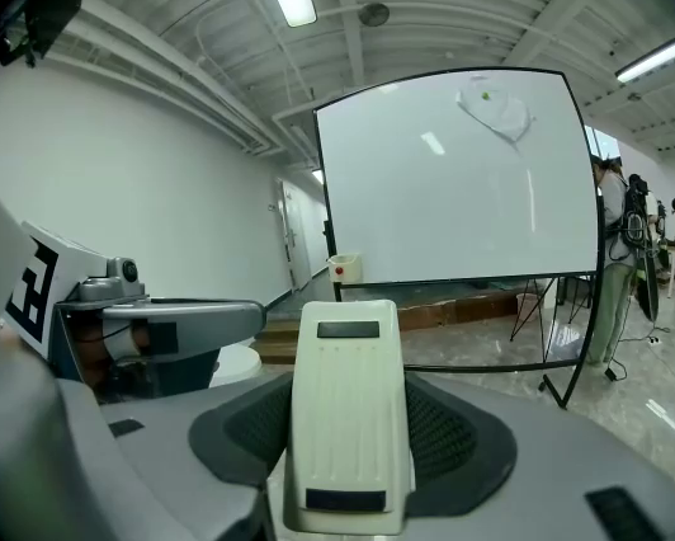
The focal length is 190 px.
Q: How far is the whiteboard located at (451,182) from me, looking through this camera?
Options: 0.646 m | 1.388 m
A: 0.646 m
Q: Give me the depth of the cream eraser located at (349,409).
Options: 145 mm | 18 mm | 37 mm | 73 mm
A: 73 mm
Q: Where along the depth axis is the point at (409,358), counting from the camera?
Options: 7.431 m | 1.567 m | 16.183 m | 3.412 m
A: 1.567 m
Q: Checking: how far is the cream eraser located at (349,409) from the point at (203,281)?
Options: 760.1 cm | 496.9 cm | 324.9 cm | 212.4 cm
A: 212.4 cm
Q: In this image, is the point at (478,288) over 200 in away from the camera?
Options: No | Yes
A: No
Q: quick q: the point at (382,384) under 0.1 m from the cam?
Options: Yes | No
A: Yes
